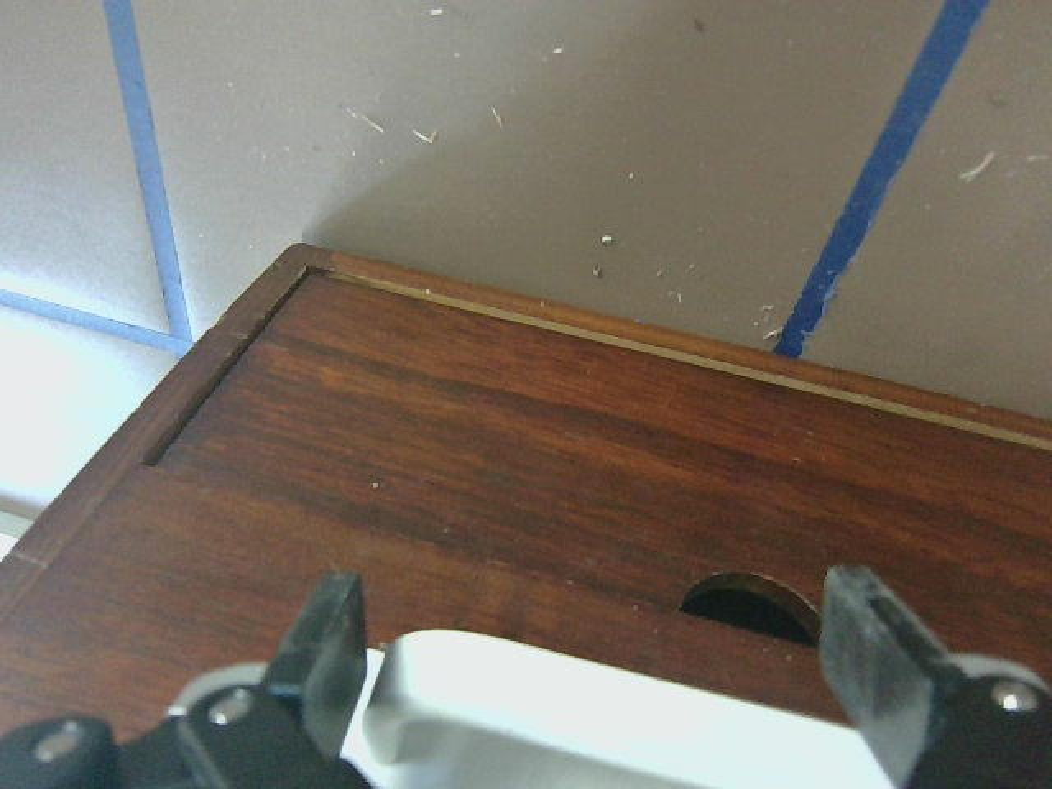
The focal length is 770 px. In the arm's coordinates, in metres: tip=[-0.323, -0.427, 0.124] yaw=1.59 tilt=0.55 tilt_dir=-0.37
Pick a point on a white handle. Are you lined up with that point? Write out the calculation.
White handle: at (607, 709)
Spot straight below the gripper: (594, 579)
Error right in the picture ≈ 0.007 m
Error up in the picture ≈ -0.006 m
Picture right, in the arm's axes = (cos(yaw), sin(yaw)) = (cos(1.59), sin(1.59)) = (-0.019, 1.000)
Picture up, in the arm's axes = (-sin(yaw), cos(yaw)) = (-1.000, -0.019)
Move = error right · picture right + error up · picture up = 0.007 · (-0.019, 1.000) + (-0.006) · (-1.000, -0.019) = (0.006, 0.007) m
Goal = tip + move = (-0.323, -0.427) + (0.006, 0.007) = (-0.317, -0.420) m
Distance to move = √(0.006² + 0.007²) = 0.009 m
Lined up (within 0.02 m)? 0.009 < 0.02, so yes
